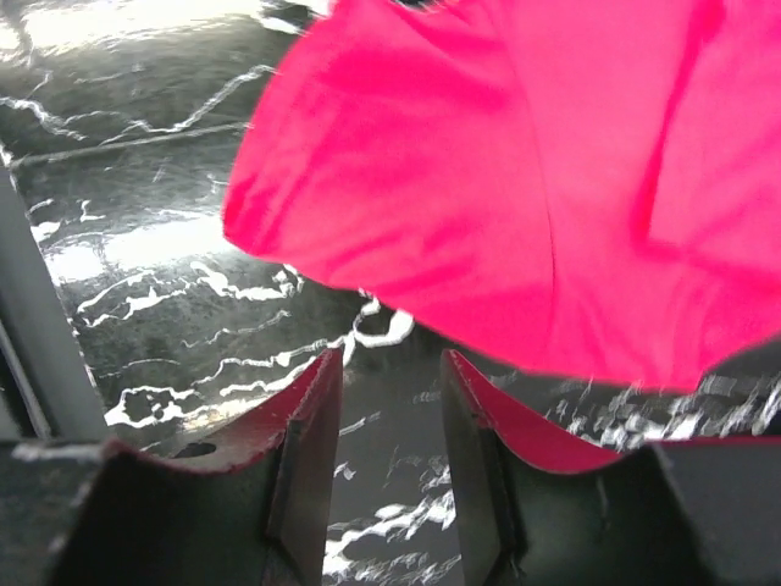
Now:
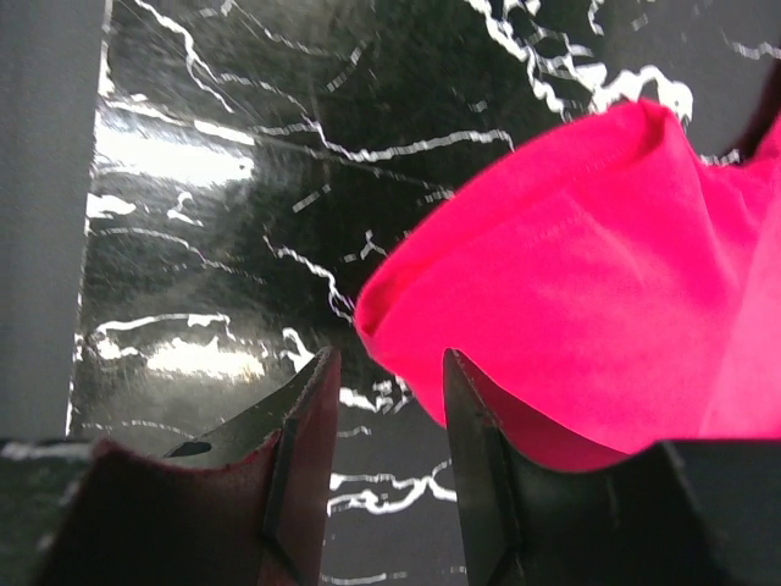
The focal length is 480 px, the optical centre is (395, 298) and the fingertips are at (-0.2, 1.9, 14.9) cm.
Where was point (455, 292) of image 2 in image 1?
[286, 187]
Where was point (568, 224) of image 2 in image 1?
[338, 104]
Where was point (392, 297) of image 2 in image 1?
[243, 209]
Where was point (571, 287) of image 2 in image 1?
[374, 147]
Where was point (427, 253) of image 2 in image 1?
[251, 169]
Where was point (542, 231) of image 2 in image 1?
[323, 118]
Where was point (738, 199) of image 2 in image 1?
[459, 23]
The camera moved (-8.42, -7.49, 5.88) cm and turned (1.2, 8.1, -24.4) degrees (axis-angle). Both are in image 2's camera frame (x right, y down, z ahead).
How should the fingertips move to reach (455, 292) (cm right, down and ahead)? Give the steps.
Same point in image 1: (286, 187)
Lens distortion: small
Without the rotation = (286, 187) rotated by (-1.2, -8.1, 24.4) degrees = (271, 143)
Parallax in x = 271 - 455 = -184 px
Pixels from centre = 271 - 395 = -124 px
Depth = (focal length * move right - pixels from centre * move ahead) / parallax = (480 * (-8.42) - (-124) * 5.88) / (-184) = (-4041.6 - (-729.12)) / (-184) = -3312.48 / (-184) = 18.0 cm
Right of the camera = (x - centre x) * depth / focal length = (455 - 395) * 18.0 / 480 = 2.2 cm
Down from the camera = (y - centre y) * depth / focal length = (292 - 298) * 18.0 / 480 = -0.2 cm
From the fingertips = (right, down, depth) - fingertips = (2.2, -0.2, 18.0) - (-0.2, 1.9, 14.9) = (2.4, -2.1, 3.1) cm
Is that point where the fingertips would close? no
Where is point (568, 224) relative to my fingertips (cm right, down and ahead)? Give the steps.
Same point in image 1: (338, 104)
Lens distortion: small
Without the rotation = (338, 104) rotated by (-1.2, -8.1, 24.4) degrees = (355, 92)
Parallax in x = 355 - 568 = -213 px
Pixels from centre = 355 - 395 = -40 px
Depth = (focal length * move right - pixels from centre * move ahead) / parallax = (480 * (-8.42) - (-40) * 5.88) / (-213) = (-4041.6 - (-235.2)) / (-213) = -3806.4 / (-213) = 17.9 cm
Right of the camera = (x - centre x) * depth / focal length = (568 - 395) * 17.9 / 480 = 6.5 cm
Down from the camera = (y - centre y) * depth / focal length = (224 - 298) * 17.9 / 480 = -2.8 cm
From the fingertips = (right, down, depth) - fingertips = (6.5, -2.8, 17.9) - (-0.2, 1.9, 14.9) = (6.7, -4.7, 3.0) cm
Is that point where the fingertips would close? no
